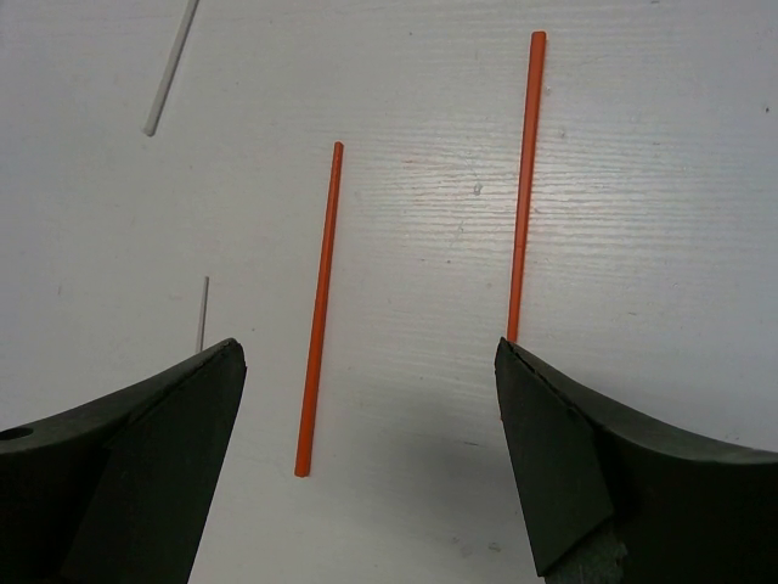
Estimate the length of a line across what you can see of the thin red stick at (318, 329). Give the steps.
Physical span ≈ 18.8 cm
Edge pixels: (301, 476), (340, 143)
Span in the image = √((340 - 301)² + (476 - 143)²) = 335 px
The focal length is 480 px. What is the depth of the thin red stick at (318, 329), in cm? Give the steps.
Depth = focal length · physical span / span in the image = 480 · 18.8 / 335 = 26.9 cm
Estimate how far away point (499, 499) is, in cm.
23.7
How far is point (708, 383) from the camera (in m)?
0.207
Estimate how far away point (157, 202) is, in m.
0.306
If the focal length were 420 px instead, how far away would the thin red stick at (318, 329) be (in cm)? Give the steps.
Depth = focal length · physical span / span in the image = 420 · 18.8 / 335 = 23.6 cm
